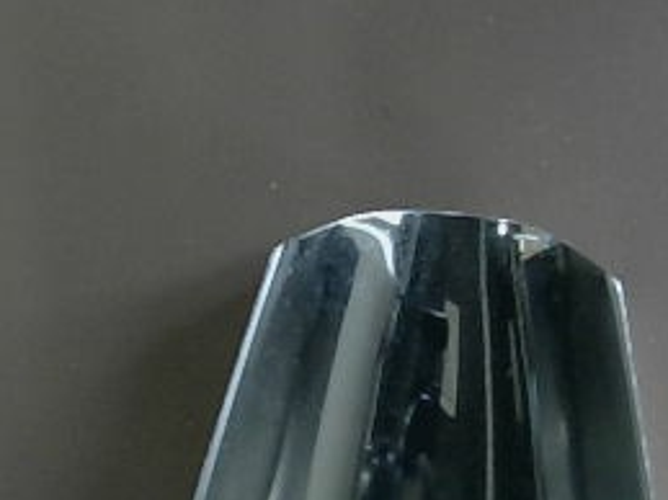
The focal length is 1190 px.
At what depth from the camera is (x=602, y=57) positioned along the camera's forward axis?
0.263 meters

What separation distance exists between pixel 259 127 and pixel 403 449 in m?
0.086

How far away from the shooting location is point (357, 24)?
0.269 m

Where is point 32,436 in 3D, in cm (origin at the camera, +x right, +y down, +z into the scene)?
(-6.9, 4.3, 27.1)

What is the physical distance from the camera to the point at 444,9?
0.267 m

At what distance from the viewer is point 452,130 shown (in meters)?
0.265

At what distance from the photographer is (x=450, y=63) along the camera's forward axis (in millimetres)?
266

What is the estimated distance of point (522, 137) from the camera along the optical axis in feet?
0.864

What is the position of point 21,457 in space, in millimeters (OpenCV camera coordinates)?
(-71, 48, 271)

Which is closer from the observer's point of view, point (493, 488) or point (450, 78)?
point (493, 488)

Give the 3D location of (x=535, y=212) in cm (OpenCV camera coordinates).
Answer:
(4.4, -0.8, 26.2)

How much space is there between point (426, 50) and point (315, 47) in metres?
0.025

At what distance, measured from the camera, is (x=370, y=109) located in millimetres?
267

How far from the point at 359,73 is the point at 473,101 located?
0.026 m

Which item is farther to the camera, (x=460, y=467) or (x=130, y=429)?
(x=130, y=429)

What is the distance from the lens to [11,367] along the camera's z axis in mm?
273

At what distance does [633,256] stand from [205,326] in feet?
0.314

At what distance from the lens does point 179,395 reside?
0.268m

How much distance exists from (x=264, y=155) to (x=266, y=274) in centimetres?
3.7

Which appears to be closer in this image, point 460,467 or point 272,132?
point 460,467

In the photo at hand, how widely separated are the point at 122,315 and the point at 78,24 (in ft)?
0.219
